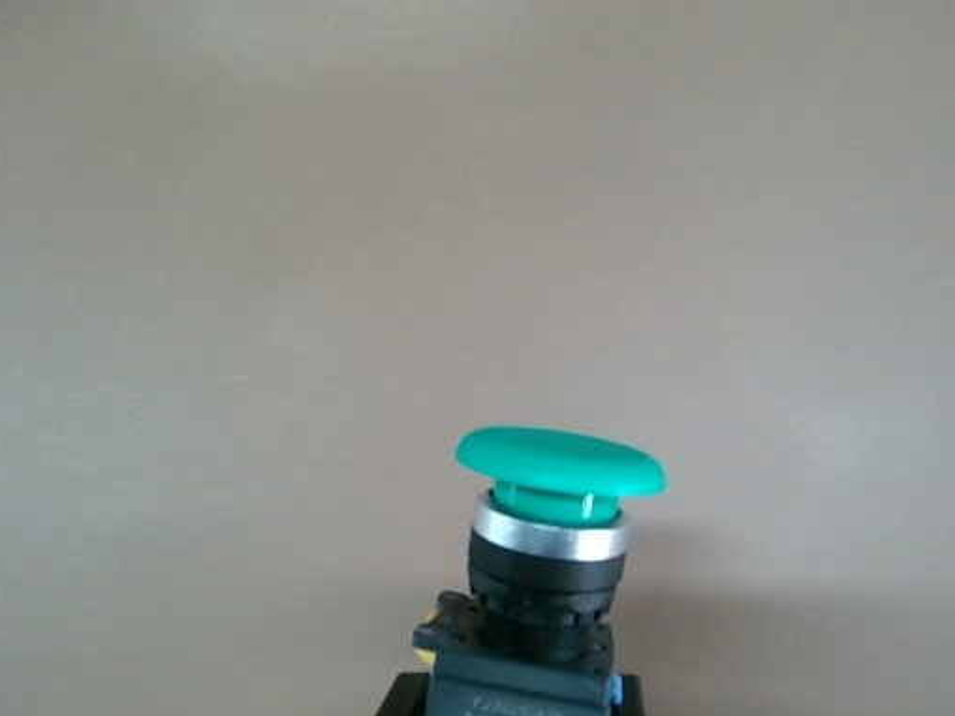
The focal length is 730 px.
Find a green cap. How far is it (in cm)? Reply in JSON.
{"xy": [557, 478], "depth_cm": 12.8}
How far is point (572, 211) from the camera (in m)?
0.311
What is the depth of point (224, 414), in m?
0.334
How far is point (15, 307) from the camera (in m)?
0.362
